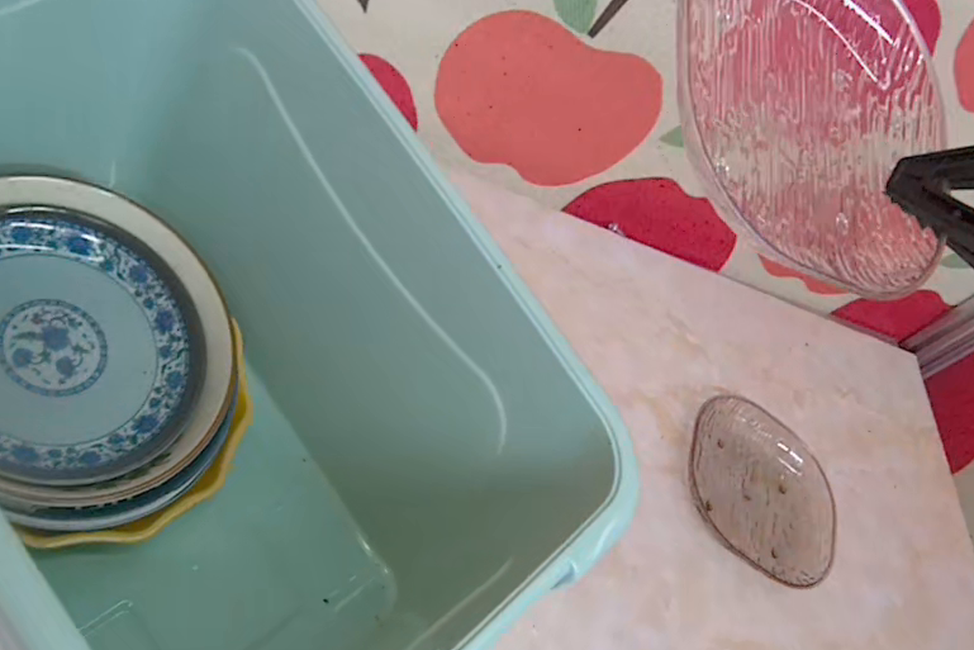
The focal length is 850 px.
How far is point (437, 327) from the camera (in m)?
0.419
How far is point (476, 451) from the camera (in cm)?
43.1
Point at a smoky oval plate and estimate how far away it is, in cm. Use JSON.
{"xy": [764, 490], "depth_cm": 69.6}
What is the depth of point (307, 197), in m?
0.446
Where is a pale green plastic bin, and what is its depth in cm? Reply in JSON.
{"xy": [364, 223], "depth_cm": 42.9}
